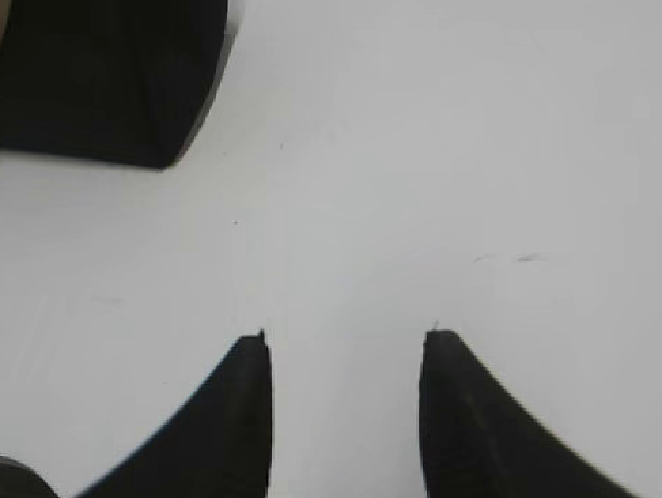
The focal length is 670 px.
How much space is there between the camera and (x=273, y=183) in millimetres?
395

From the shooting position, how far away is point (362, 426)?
0.313 metres

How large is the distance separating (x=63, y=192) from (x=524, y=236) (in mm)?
264

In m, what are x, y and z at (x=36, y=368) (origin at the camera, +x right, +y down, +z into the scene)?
(-0.141, 0.057, 0.328)

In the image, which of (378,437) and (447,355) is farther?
(378,437)

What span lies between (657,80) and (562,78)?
65 millimetres

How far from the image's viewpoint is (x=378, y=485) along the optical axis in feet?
0.979

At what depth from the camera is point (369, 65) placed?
45.4 centimetres

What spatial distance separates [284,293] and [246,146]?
0.354 feet

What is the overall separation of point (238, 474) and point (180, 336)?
259 mm

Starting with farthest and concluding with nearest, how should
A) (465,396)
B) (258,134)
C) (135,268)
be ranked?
(258,134), (135,268), (465,396)

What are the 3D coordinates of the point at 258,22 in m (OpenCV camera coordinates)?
(-0.051, -0.161, 0.477)

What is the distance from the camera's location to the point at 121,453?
1.000 ft

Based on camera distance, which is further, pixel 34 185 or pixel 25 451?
pixel 34 185

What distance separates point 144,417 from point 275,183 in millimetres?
152

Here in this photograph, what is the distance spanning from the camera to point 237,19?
47.9 cm

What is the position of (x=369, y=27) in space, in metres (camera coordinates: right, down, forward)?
(0.027, -0.158, 0.476)

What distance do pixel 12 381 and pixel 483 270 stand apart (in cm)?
24.2

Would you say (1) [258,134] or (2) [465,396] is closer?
(2) [465,396]

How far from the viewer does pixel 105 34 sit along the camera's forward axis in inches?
13.34

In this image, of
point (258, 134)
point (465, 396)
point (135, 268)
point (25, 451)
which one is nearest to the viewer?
point (465, 396)

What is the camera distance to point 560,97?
1.443ft

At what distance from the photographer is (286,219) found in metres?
0.380
